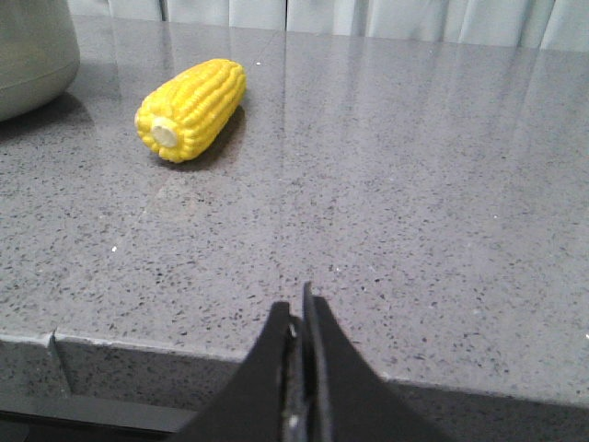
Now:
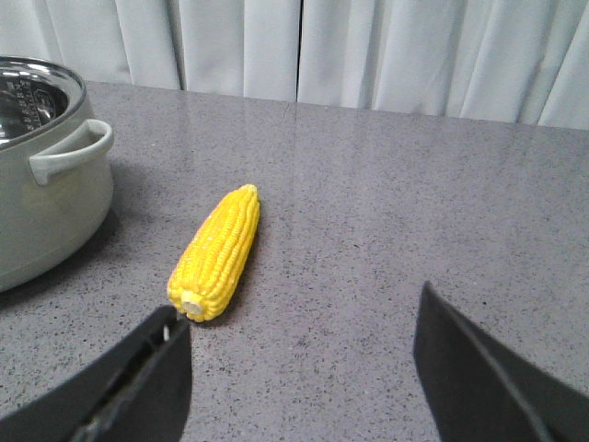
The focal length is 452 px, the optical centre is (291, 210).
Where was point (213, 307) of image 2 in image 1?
[189, 137]
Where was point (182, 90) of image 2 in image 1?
[164, 21]
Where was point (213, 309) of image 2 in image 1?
[191, 141]
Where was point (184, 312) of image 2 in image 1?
[156, 148]
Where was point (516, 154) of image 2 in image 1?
[521, 64]
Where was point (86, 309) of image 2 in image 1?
[41, 156]
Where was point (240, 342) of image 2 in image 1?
[223, 181]
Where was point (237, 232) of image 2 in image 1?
[220, 79]
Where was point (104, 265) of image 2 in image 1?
[66, 126]
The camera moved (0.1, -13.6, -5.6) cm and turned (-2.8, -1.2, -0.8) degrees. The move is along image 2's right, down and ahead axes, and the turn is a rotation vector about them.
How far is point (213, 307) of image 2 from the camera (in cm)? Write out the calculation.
In image 1: (189, 137)
Lens distortion: small
Without the rotation = (189, 137) rotated by (2.8, 1.2, 0.8) degrees = (199, 113)
Shift in y = 113 − 307 = -194 px
Pixels from centre = 113 − 210 = -97 px
Depth = (focal length × move down − pixels from centre × move ahead) / shift = (452 × (-13.6) − (-97) × (-5.6)) / (-194) = (-6147.2 − 543.2) / (-194) = -6690.4 / (-194) = 34.5 cm
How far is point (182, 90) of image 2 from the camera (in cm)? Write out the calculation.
In image 1: (164, 21)
Lens distortion: small
Without the rotation = (164, 21) rotated by (2.8, 1.2, 0.8) degrees = (174, -6)
Shift in y = -6 − 90 = -96 px
Pixels from centre = -6 − 210 = -216 px
Depth = (focal length × move down − pixels from centre × move ahead) / shift = (452 × (-13.6) − (-216) × (-5.6)) / (-96) = (-6147.2 − 1209.6) / (-96) = -7356.8 / (-96) = 76.6 cm
